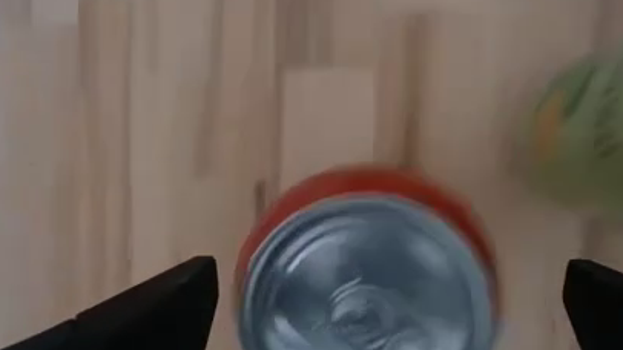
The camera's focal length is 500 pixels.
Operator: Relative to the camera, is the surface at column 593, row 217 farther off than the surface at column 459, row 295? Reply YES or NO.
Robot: YES.
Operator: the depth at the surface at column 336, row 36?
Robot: 22.5cm.
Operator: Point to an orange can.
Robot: column 367, row 309
